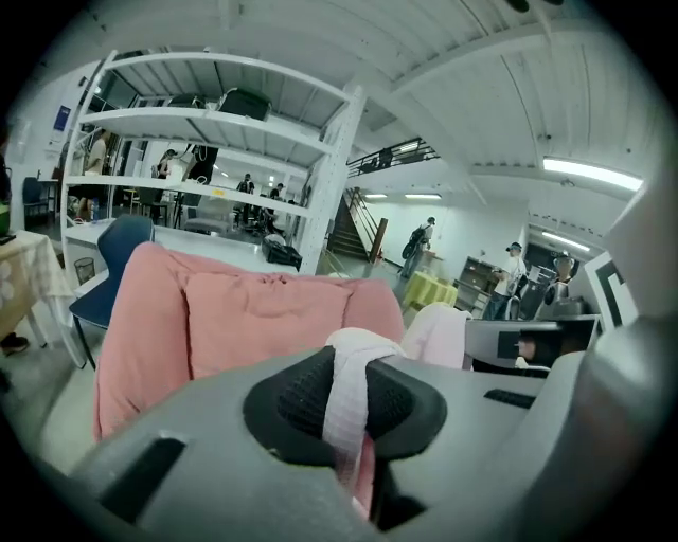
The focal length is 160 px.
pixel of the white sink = can't see any white sink
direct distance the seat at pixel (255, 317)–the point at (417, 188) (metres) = 5.1
